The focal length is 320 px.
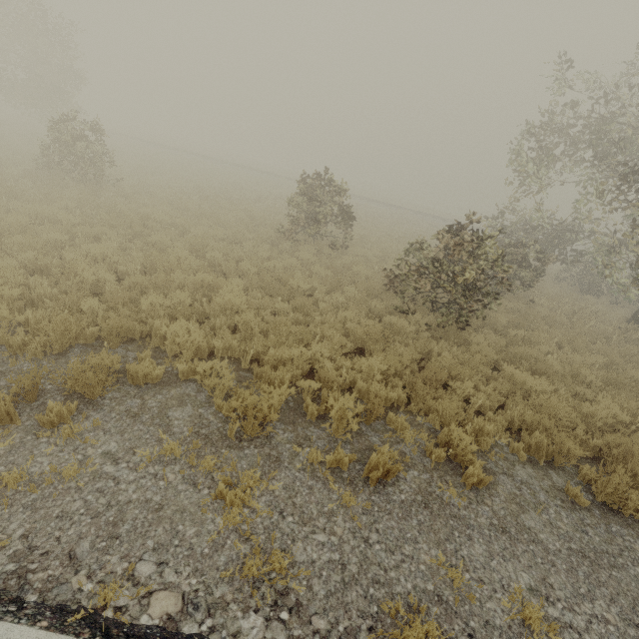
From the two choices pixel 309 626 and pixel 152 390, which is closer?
pixel 309 626

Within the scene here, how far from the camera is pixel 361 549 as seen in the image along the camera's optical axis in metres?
3.45

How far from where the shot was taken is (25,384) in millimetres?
3791

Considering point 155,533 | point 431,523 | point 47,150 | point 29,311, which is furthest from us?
point 47,150

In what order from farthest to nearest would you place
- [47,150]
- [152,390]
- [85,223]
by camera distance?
[47,150] > [85,223] > [152,390]

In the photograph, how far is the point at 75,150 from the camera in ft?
43.7

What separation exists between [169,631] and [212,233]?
1081 centimetres

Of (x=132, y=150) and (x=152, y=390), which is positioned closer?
(x=152, y=390)

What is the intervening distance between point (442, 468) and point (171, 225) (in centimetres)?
1226

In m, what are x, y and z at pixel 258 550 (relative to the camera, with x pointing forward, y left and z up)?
(3.13, 0.60, -2.26)

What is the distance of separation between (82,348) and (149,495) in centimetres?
310

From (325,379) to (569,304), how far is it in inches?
541

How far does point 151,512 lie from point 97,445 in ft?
3.78

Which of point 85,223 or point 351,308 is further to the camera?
point 85,223

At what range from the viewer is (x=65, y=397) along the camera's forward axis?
4.30 meters

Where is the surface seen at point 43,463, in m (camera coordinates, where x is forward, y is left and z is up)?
(3.49, 3.01, -1.58)

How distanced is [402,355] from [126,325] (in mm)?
5547

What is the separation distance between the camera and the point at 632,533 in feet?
14.6

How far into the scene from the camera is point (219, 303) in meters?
7.07

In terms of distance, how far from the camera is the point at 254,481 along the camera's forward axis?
3795 millimetres

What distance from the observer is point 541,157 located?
13.6 meters

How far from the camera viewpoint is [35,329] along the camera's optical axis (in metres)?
5.23

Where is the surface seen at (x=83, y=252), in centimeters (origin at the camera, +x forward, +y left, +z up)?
(805, 595, 170)
